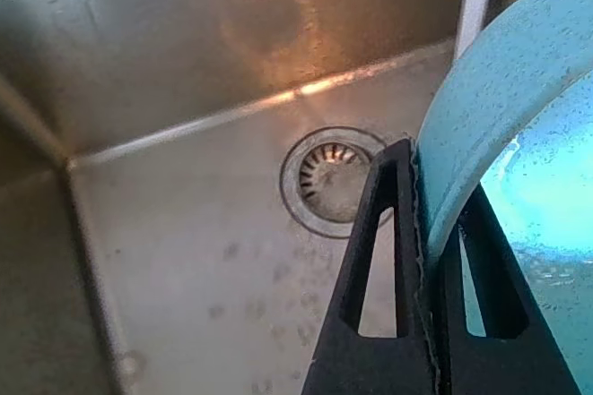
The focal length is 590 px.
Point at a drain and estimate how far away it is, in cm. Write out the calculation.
Position in the image: (332, 155)
Edge pixels: (305, 226), (344, 127)
Size in pixels = √((344 − 305)² + (226 − 127)²) = 106 px
Real size ≈ 10.8 cm
Depth = focal length × real size / size in pixels = 590 × 10.8 / 106 = 60.1 cm
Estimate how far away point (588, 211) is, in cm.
18.2
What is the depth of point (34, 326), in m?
0.376
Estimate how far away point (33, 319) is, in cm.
38.0
